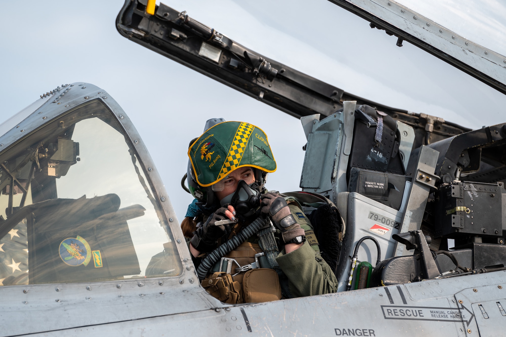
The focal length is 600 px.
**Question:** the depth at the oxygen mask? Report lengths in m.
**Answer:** 1.9 metres

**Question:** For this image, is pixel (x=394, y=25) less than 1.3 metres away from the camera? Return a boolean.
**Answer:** False

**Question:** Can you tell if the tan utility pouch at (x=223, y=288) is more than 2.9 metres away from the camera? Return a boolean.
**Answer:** False

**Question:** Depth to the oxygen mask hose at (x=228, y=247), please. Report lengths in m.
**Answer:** 1.9 metres

